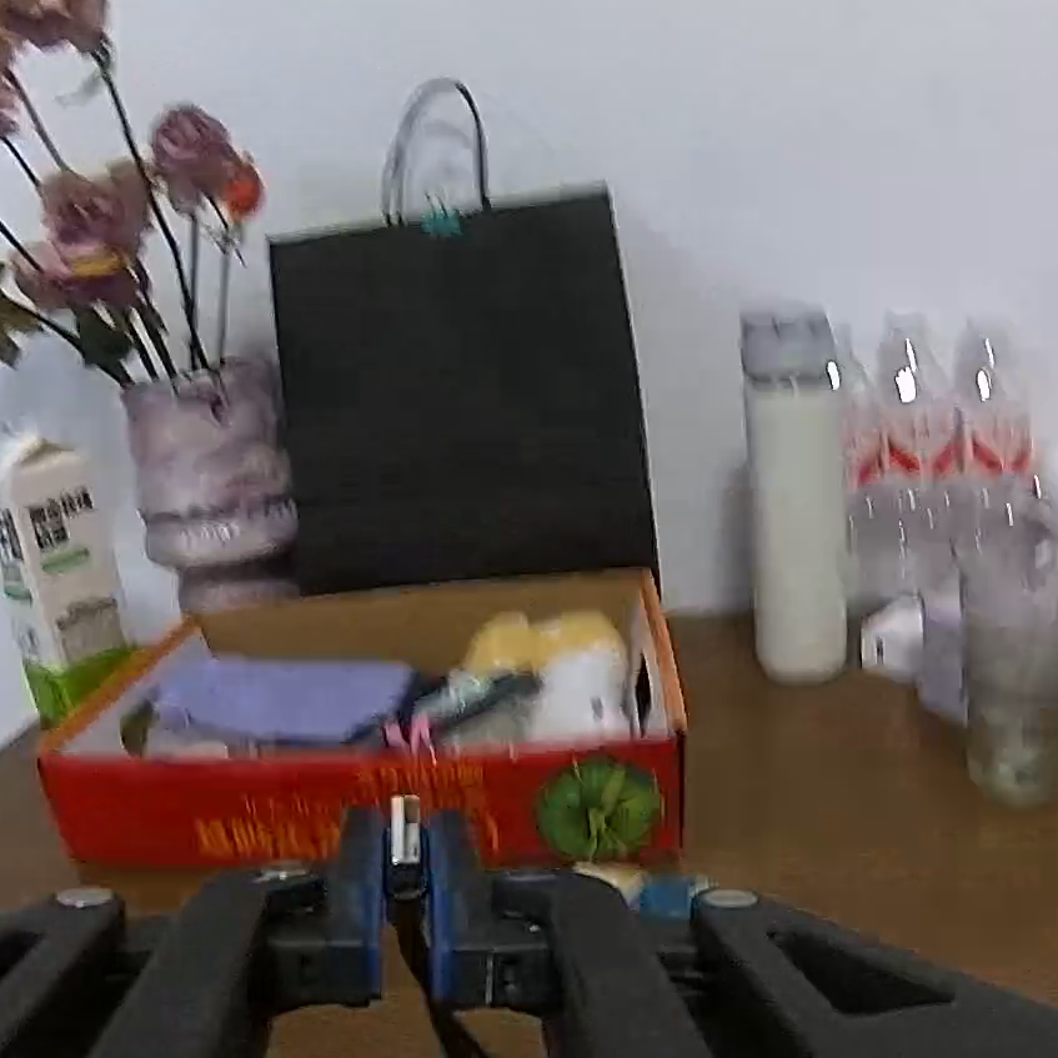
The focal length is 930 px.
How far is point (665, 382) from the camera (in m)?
0.67
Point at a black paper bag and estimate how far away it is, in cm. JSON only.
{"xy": [459, 360], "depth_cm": 60.5}
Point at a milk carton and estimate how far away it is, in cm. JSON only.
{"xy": [41, 524], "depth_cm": 62.7}
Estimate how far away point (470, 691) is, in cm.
50.3
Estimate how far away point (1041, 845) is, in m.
0.35
